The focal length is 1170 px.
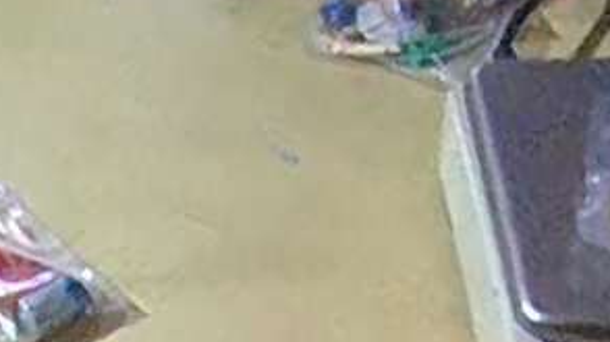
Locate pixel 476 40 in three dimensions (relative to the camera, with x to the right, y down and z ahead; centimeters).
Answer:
(9.2, -7.0, 62.4)

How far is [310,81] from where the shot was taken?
619 millimetres

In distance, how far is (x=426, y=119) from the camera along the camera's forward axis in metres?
0.592

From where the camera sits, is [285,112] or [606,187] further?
[285,112]

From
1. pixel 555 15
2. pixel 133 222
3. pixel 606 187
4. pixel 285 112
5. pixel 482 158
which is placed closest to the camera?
pixel 606 187

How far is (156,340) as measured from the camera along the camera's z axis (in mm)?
501

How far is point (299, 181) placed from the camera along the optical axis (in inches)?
22.46

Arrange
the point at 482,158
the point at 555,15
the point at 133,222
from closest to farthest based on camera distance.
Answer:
the point at 482,158 < the point at 133,222 < the point at 555,15

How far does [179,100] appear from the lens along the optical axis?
0.610m

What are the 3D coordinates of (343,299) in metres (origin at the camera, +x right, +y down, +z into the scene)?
(0.017, 0.056, 0.518)

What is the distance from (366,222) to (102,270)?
0.122 meters

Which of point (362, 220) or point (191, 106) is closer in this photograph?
point (362, 220)

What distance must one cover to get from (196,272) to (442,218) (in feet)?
0.381

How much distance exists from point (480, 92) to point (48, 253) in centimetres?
20.3

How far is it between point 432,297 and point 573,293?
0.094 meters

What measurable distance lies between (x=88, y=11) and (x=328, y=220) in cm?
20.1

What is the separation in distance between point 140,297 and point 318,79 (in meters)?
0.167

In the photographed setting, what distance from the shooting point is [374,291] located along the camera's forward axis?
52.2 cm

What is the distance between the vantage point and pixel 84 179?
56.9 cm

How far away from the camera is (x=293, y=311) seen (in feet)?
1.680

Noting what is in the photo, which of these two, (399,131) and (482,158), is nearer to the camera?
(482,158)

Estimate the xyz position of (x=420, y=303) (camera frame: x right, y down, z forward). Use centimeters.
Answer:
(5.0, 5.8, 51.4)

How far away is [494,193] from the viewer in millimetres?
475
